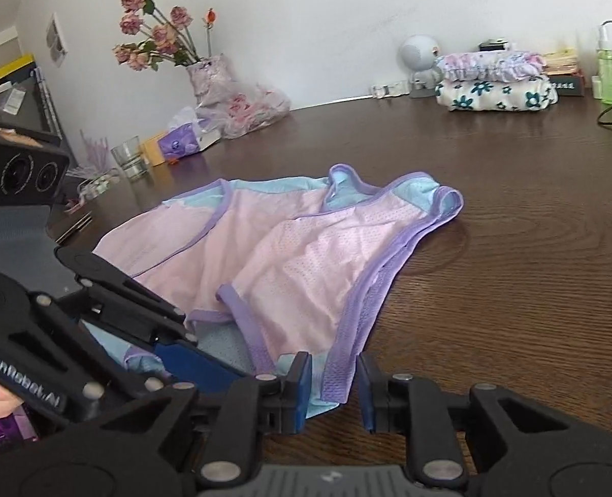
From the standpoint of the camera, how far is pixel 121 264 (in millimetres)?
426

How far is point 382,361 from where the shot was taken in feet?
0.608

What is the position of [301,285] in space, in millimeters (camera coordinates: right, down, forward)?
(-3, 24, 252)

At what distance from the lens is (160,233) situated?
468 mm

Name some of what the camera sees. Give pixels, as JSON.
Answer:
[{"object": "glass", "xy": [128, 159]}]

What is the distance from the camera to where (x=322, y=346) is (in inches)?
7.94

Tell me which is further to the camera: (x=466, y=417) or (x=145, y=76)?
(x=145, y=76)

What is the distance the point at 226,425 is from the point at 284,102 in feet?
3.161

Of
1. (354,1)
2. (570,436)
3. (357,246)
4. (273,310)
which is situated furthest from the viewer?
(354,1)

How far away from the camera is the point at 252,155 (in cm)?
68.0

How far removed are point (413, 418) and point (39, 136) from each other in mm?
212

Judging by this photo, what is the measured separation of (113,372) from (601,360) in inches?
8.21

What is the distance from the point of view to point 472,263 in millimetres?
227

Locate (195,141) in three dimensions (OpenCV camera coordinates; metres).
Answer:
(-0.276, -0.267, 0.893)

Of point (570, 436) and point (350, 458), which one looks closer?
point (570, 436)

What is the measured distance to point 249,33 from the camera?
3.223ft

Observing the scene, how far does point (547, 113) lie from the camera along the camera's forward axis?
43.1cm

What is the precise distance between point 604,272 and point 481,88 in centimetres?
41.1
